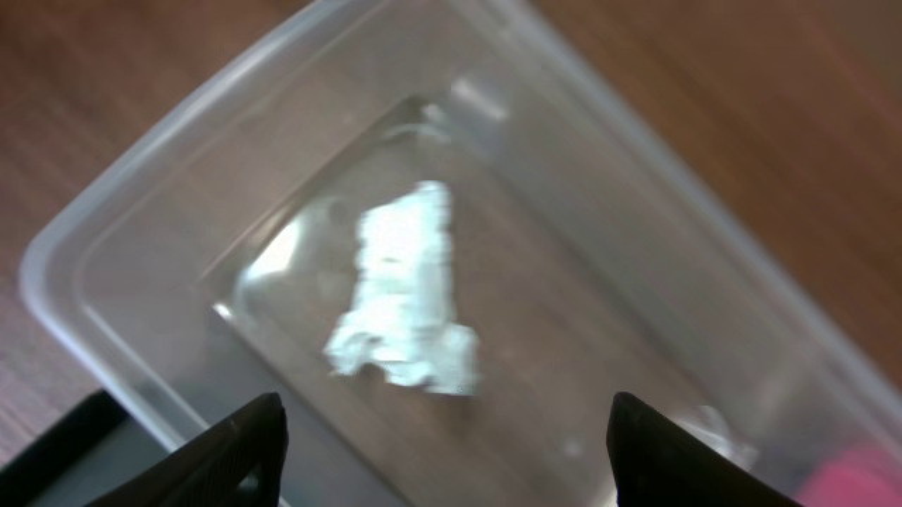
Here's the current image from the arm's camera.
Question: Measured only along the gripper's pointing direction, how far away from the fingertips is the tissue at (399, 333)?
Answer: 10.2 cm

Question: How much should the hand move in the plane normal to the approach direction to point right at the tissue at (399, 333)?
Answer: 2.3 cm left, 5.3 cm down

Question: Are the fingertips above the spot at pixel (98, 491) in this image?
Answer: yes

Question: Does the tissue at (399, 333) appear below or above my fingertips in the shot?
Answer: above

